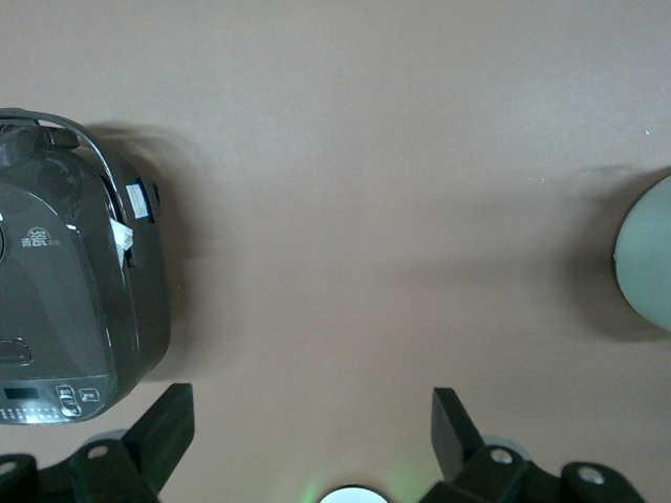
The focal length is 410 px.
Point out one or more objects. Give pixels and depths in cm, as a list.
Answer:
- rice cooker (79, 283): 45.0 cm

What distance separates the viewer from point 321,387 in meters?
0.677

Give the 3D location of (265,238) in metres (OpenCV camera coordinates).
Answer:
(-0.112, -0.027, 0.626)

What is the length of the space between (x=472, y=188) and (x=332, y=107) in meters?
0.234

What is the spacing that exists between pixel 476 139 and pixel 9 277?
2.002ft

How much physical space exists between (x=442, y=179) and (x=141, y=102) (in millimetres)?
456

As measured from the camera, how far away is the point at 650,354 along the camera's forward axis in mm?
636

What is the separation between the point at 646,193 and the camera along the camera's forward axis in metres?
0.572

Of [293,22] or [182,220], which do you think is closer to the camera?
[293,22]

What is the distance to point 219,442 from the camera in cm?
71.0

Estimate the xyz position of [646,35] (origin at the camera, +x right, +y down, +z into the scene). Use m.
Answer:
(0.411, -0.296, 0.541)

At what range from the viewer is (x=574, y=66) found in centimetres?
55.3

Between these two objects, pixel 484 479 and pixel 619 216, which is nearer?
pixel 484 479

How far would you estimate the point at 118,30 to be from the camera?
57.2 centimetres

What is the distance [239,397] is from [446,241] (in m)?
0.429

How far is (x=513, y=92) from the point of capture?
564 millimetres

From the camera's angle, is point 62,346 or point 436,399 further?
point 62,346

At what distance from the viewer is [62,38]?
0.577 meters
